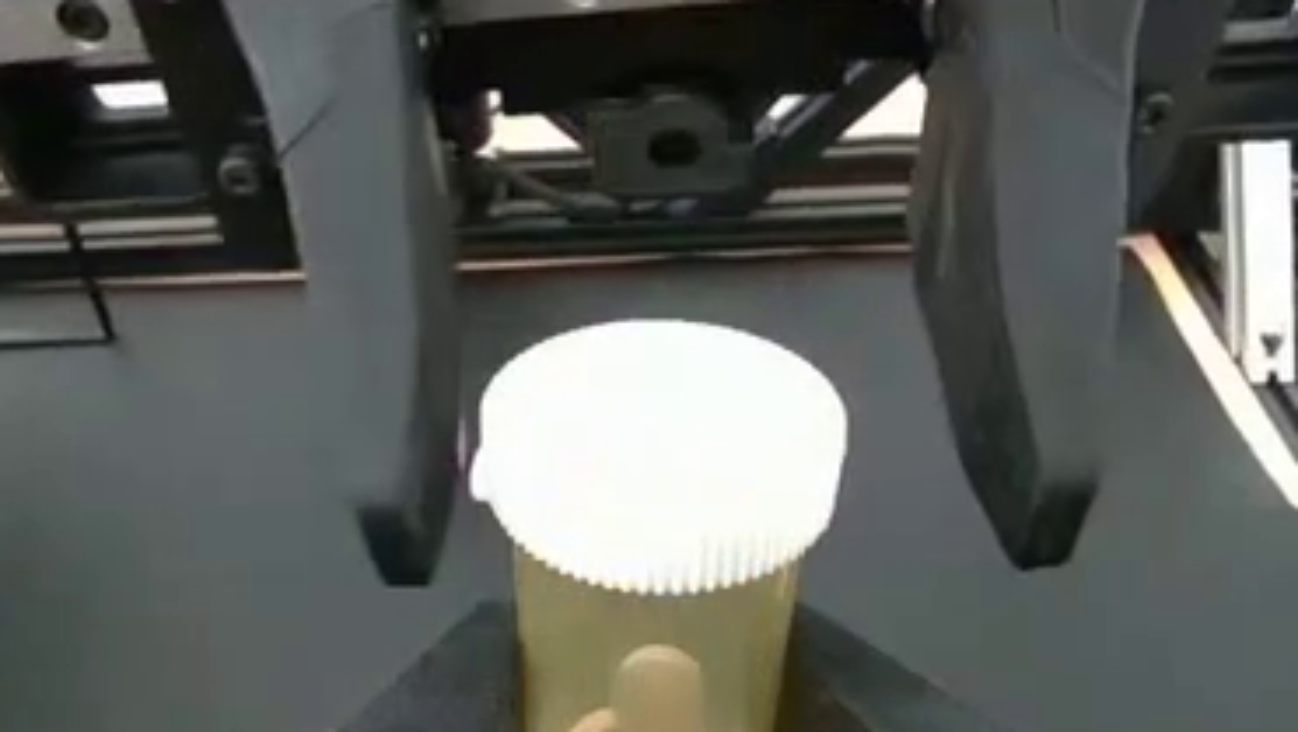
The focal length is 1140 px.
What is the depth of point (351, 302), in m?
0.09
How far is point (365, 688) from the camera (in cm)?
40.7
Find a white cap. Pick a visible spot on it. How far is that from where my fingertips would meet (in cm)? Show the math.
Where the fingertips would meet: at (646, 672), depth: about 11.0 cm
White cap: at (659, 425), depth: about 9.0 cm
Forward = object depth - fingertip depth = 9.0 - 11.0 = -2.0 cm
Right of the fingertips: about -0.1 cm
Down from the fingertips: about -2.3 cm
Straight-line distance = sqrt(forward^2 + right^2 + down^2) = sqrt((-2.0)^2 + (-0.1)^2 + (-2.3)^2) = 3.0 cm
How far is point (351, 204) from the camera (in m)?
0.10
